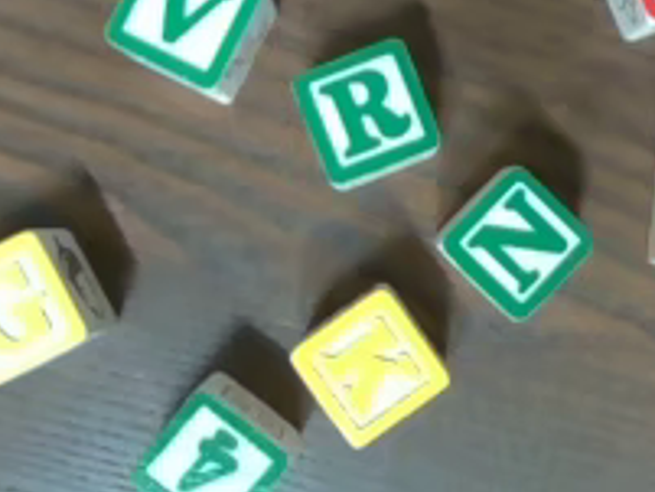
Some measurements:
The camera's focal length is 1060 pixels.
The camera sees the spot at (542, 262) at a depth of 265 millimetres.
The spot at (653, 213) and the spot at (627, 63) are 43 millimetres apart.
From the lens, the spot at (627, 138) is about 293 millimetres away.
